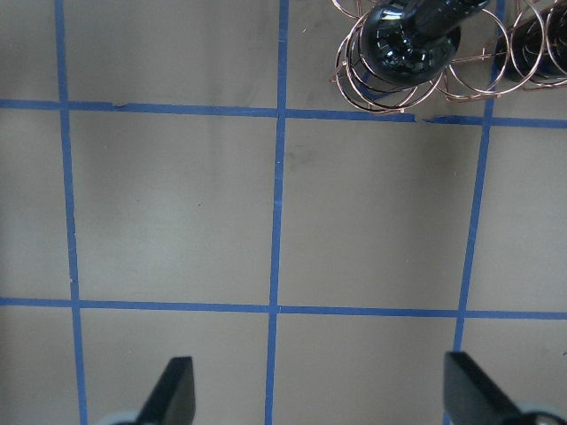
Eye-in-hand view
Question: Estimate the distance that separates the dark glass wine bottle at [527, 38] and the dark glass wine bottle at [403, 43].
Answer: Somewhere around 18.2 centimeters.

